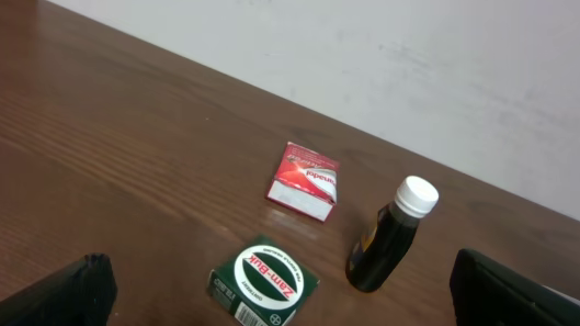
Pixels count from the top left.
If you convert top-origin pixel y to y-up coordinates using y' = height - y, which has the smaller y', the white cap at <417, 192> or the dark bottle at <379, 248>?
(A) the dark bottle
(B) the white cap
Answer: A
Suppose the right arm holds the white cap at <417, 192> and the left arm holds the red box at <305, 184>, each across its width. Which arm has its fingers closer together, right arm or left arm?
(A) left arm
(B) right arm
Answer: B
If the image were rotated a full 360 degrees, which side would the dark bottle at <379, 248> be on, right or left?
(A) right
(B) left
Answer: A
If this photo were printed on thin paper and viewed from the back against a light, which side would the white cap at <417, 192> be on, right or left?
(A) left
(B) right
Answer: A
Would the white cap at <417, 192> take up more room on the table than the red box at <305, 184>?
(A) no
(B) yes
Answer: A
